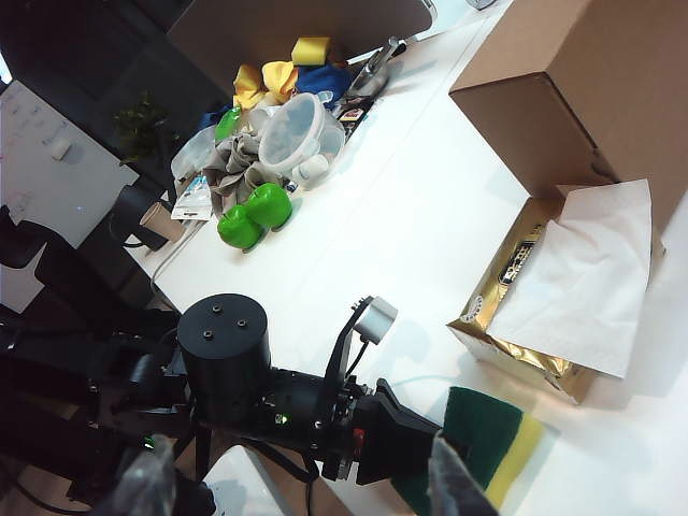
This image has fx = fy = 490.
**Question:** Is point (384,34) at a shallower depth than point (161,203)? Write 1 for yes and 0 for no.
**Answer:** 1

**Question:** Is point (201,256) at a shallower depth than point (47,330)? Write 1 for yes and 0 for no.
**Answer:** 0

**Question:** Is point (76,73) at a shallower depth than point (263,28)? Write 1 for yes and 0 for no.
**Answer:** 0

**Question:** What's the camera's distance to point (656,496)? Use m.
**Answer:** Roughly 0.277m.

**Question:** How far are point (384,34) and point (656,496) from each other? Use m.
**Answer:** approx 0.919m

